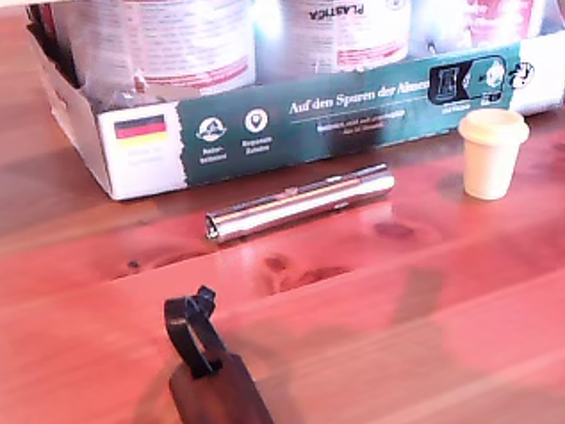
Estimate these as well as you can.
Q: Estimate depth: the spot at pixel (97,66). Give it in inches. Number only.
A: 17
Q: Estimate depth: the spot at pixel (86,342). Give it in inches. Number only.
A: 14
Q: Estimate depth: the spot at pixel (302,152). Give it in inches. Number only.
A: 19
Q: Estimate depth: the spot at pixel (261,271). Give it in inches. Number only.
A: 16
